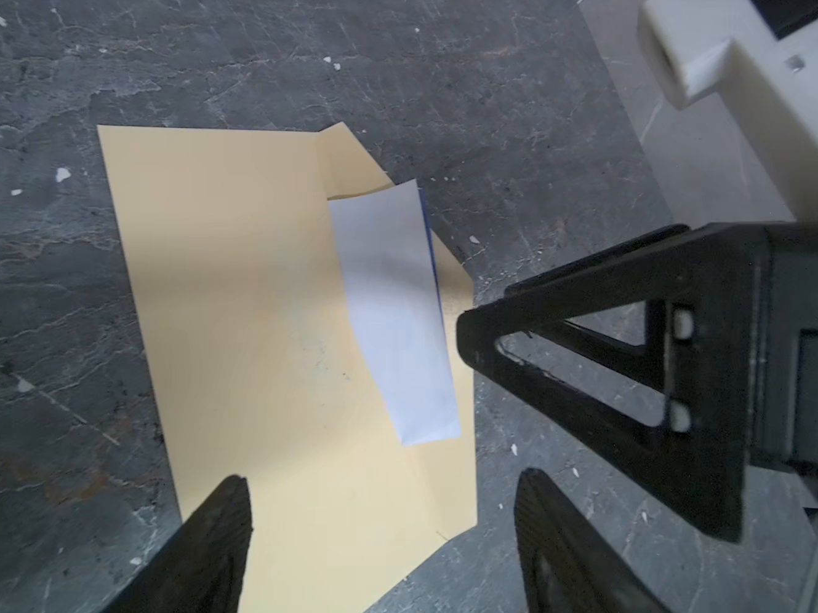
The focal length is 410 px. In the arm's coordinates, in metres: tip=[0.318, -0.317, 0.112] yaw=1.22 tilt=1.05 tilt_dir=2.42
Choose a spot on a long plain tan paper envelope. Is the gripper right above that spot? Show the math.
Long plain tan paper envelope: pixel (269, 401)
Where the gripper would land: (253, 500)
Error right in the picture ≈ 0.001 m
Error up in the picture ≈ 0.037 m
Picture right, in the arm's axes = (cos(yaw), sin(yaw)) = (cos(1.22), sin(1.22)) = (0.344, 0.939)
Picture up, in the arm's axes = (-sin(yaw), cos(yaw)) = (-0.939, 0.344)
Move = error right · picture right + error up · picture up = 0.001 · (0.344, 0.939) + 0.037 · (-0.939, 0.344) = (-0.034, 0.014) m
Goal = tip + move = (0.318, -0.317) + (-0.034, 0.014) = (0.284, -0.303) m
Length of the move = √((-0.034)² + 0.014²) = 0.037 m
Lined up (within 0.02 m)? 0.037 ≥ 0.02, so no
